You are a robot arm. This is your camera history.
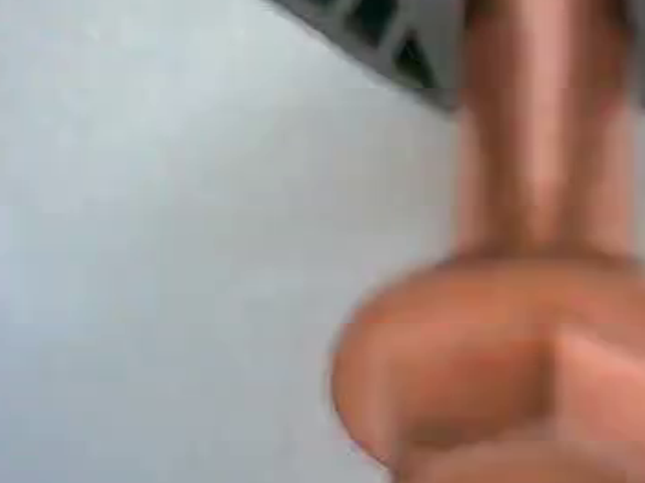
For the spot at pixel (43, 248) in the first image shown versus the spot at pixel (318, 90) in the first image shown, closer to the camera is the spot at pixel (318, 90) in the first image shown.
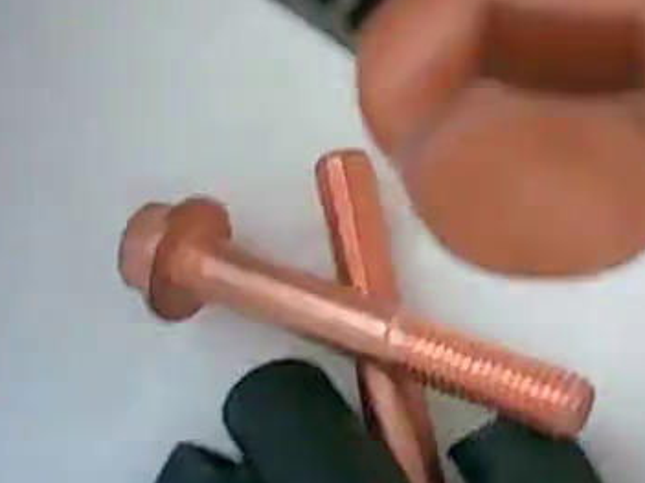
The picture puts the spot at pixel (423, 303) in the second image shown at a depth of 27.9 centimetres.
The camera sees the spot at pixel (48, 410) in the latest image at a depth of 27.3 centimetres.
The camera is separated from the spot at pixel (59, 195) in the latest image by 26.5 centimetres.
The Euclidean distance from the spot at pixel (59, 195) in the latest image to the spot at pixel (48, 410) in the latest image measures 7.1 centimetres.
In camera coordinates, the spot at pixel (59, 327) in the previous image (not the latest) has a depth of 15.7 centimetres.
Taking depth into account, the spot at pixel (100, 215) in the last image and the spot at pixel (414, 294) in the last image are 10.6 centimetres apart.
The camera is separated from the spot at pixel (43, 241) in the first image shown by 14.8 centimetres.
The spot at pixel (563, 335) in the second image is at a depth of 28.4 centimetres.
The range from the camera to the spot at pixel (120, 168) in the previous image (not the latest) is 13.8 centimetres.
